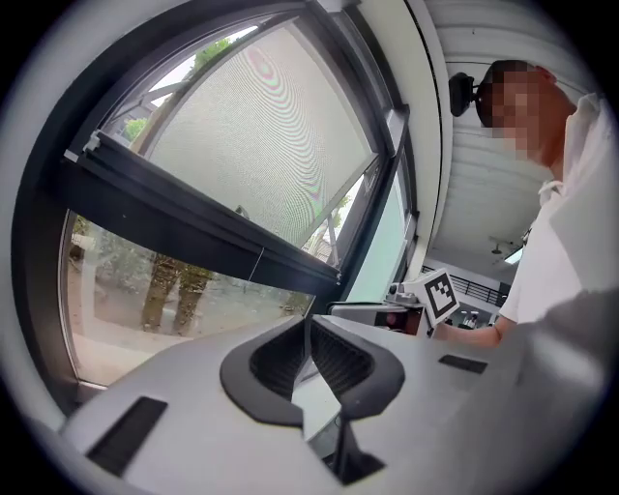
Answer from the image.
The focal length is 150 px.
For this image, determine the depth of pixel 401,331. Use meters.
Roughly 0.156 m

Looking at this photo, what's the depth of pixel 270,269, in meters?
Roughly 0.360 m

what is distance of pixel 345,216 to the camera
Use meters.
Roughly 0.765 m

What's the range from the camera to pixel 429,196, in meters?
Roughly 1.634 m

